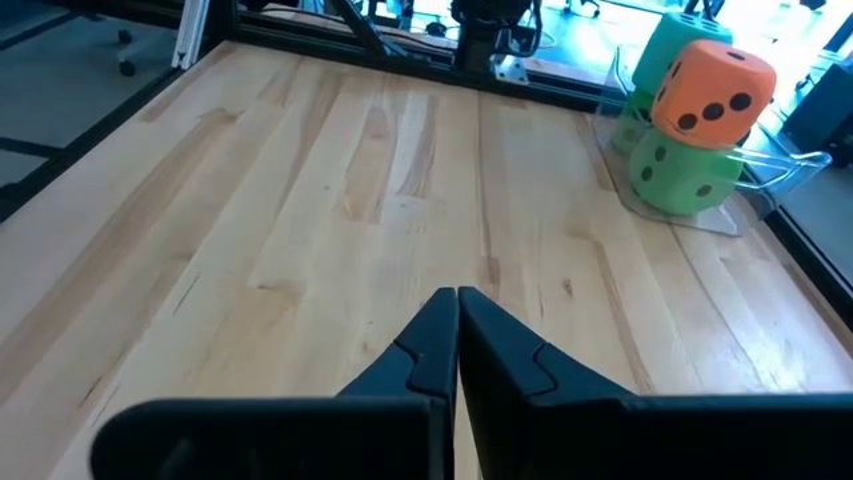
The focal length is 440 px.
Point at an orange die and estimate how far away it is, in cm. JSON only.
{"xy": [715, 94], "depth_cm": 40.5}
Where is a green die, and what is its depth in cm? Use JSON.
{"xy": [683, 175], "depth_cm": 45.6}
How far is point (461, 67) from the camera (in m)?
0.64
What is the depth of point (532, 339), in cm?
7.7
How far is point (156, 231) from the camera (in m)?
0.34
